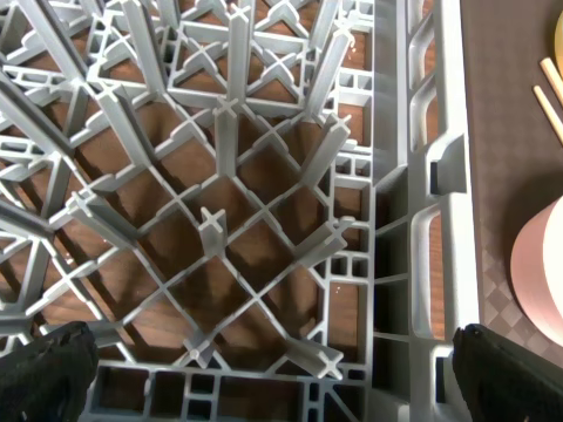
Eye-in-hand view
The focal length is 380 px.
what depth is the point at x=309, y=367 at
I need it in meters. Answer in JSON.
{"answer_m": 0.17}

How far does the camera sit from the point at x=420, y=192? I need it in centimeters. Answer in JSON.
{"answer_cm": 20}

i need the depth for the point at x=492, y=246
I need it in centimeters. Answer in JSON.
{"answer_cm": 27}

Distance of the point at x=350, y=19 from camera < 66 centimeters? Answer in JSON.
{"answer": true}

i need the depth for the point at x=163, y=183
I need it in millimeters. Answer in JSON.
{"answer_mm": 238}

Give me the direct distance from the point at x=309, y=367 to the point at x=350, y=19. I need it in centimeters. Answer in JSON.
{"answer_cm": 25}

